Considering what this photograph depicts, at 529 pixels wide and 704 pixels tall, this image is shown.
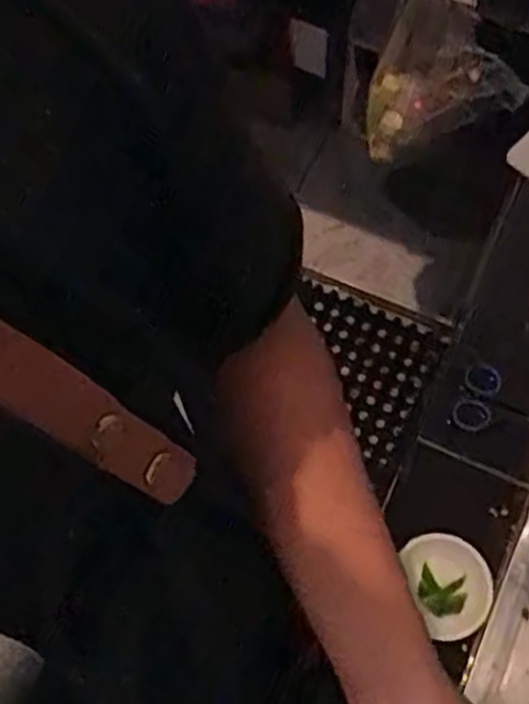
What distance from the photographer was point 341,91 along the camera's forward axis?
161.7 centimetres

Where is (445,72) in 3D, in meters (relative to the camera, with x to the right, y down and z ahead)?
(0.220, -0.338, 0.945)

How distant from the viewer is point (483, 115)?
3.106ft

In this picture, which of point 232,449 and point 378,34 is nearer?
point 232,449

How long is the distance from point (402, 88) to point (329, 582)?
722 mm

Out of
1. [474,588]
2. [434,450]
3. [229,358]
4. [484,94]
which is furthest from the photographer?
[484,94]

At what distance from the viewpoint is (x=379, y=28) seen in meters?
1.000

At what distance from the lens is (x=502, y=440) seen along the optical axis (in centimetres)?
68.2

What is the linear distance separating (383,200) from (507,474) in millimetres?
1105

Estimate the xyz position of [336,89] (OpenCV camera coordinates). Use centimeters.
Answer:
(15.2, -54.7, 163.1)

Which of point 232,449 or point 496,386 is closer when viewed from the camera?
point 232,449

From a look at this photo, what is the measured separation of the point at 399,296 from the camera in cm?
161.2

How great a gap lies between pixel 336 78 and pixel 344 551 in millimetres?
1361

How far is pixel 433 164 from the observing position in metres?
1.106

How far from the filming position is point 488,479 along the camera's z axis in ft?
2.206

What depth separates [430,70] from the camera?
95.6 cm

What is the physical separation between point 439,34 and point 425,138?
16.2 cm

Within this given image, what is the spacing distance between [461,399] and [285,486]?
29.8cm

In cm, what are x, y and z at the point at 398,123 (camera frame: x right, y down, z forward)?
(17.2, -29.2, 100.0)

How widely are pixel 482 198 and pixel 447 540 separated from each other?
607 millimetres

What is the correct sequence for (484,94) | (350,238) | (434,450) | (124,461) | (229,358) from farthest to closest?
(350,238) → (484,94) → (434,450) → (229,358) → (124,461)

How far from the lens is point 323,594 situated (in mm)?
453

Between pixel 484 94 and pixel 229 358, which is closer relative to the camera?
pixel 229 358
